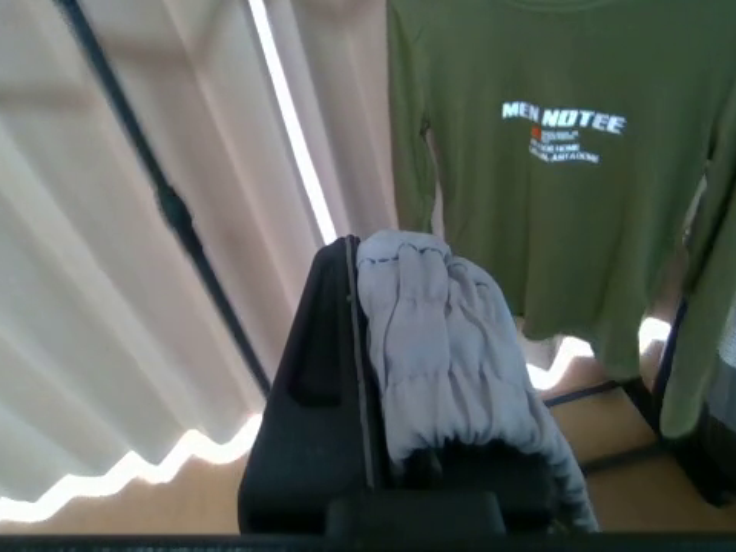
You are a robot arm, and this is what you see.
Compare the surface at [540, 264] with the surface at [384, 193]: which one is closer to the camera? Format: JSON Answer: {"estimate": "surface at [540, 264]"}
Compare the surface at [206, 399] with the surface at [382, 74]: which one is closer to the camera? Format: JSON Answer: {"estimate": "surface at [382, 74]"}
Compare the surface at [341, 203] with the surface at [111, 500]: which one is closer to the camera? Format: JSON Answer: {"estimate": "surface at [341, 203]"}
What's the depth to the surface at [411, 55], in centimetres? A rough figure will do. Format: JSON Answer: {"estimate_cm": 70}
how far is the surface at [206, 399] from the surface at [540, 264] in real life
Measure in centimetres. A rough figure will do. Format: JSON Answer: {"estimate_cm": 83}
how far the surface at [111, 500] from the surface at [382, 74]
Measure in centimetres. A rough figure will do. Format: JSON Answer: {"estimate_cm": 128}
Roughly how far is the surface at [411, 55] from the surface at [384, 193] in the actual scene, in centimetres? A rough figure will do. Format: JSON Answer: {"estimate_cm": 26}
